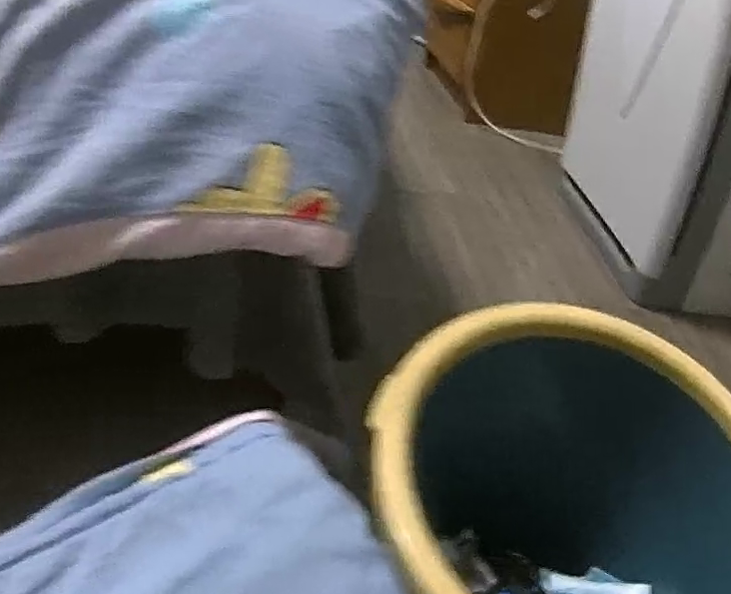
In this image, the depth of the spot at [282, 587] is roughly 250 mm.
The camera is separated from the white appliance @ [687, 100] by 729 mm.
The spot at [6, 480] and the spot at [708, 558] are 627 mm apart.
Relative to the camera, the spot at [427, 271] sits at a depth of 879 mm.
